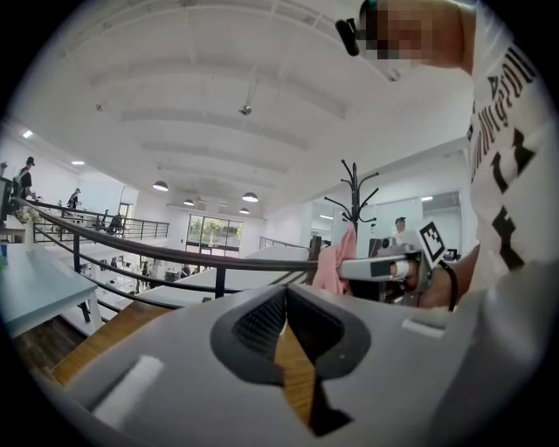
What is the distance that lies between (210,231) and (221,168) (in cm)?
361.5

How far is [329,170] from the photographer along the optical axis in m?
2.412

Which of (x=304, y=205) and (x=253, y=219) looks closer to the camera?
(x=304, y=205)

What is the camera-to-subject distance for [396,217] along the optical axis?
2.747m

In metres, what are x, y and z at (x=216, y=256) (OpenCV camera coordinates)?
(-0.444, 0.224, 0.817)

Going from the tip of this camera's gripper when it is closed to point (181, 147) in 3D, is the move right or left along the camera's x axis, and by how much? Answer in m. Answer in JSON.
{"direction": "left", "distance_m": 3.389}

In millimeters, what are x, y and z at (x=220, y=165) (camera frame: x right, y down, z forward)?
(-2322, -2174, 4464)

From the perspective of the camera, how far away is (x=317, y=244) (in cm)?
272.6

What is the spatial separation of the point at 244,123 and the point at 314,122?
1.635 meters

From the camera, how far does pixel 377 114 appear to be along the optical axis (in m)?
1.359

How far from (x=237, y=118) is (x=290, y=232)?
11.835 feet

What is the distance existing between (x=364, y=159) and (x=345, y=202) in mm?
2629

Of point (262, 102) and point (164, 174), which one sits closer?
point (262, 102)

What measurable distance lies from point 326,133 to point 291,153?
1318 mm

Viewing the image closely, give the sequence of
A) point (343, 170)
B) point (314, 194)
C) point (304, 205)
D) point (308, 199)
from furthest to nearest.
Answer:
point (304, 205) > point (308, 199) > point (314, 194) > point (343, 170)

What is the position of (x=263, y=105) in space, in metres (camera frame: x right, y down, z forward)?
(-0.395, -2.469, 2.193)

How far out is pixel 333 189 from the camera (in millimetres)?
2440

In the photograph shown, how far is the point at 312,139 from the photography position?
122.52 inches

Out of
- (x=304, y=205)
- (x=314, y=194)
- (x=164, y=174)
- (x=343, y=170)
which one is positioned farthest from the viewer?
(x=164, y=174)

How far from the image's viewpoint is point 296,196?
3725mm

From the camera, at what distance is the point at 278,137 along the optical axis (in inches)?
122.50

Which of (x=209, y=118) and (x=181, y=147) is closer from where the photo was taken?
(x=209, y=118)

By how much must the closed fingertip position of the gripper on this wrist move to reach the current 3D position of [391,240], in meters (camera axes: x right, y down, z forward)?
(0.194, -0.021, 0.092)

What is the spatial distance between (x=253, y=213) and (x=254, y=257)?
16.134 ft

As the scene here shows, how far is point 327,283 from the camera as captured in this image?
0.176 meters

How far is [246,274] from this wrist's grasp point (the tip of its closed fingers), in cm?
245.9

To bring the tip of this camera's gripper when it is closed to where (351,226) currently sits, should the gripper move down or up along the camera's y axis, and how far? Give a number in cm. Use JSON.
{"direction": "up", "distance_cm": 4.8}
